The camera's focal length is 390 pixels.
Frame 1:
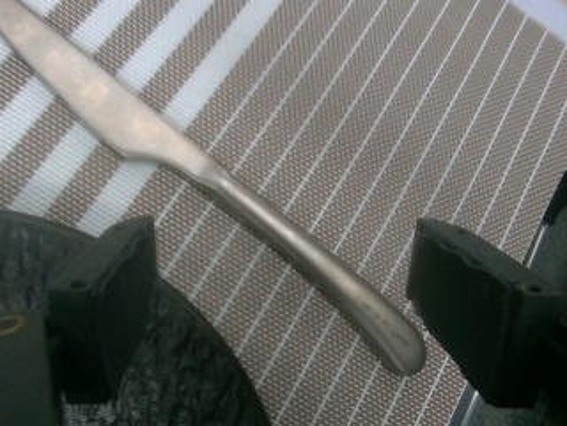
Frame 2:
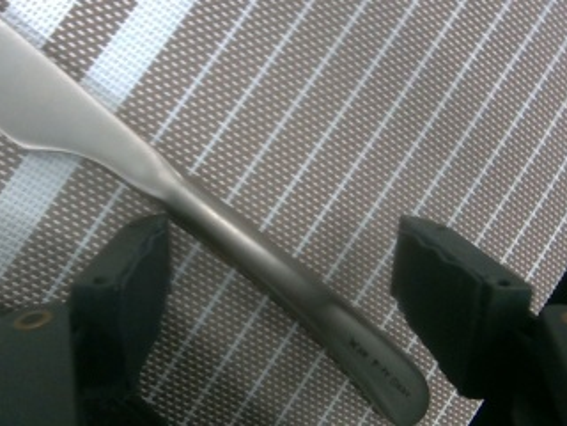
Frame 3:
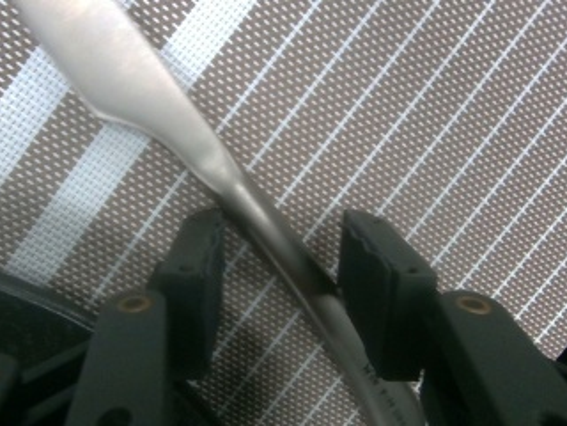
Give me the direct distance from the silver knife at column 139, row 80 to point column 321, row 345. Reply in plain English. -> Straight-line distance, the silver knife at column 139, row 80 to point column 321, row 345: 9.1 cm.
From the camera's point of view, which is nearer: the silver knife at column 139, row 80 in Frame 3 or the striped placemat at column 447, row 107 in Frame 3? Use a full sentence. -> Weighing the silver knife at column 139, row 80 in Frame 3 against the striped placemat at column 447, row 107 in Frame 3 for camera distance, the nearer is the silver knife.
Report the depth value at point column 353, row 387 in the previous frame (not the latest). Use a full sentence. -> Relative to the camera, point column 353, row 387 in the previous frame (not the latest) sits at a depth of 12.5 cm.
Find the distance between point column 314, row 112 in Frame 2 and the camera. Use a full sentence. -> The estimated depth of point column 314, row 112 in Frame 2 from the camera is 11.5 cm.
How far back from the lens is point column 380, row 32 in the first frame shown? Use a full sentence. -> The image puts point column 380, row 32 in the first frame shown at a depth of 18.1 cm.
